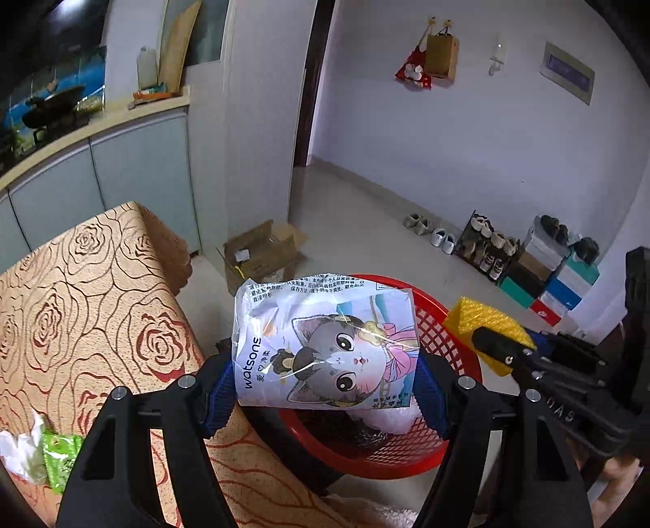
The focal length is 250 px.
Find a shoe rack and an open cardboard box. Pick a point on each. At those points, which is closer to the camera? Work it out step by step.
Shoe rack: at (488, 244), depth ≈ 133.5 cm
Open cardboard box: at (260, 252), depth ≈ 92.1 cm
Compare the depths: 92.1 < 133.5
Closer: open cardboard box
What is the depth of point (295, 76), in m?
0.650
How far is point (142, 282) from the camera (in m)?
0.203
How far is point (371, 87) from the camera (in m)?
1.496
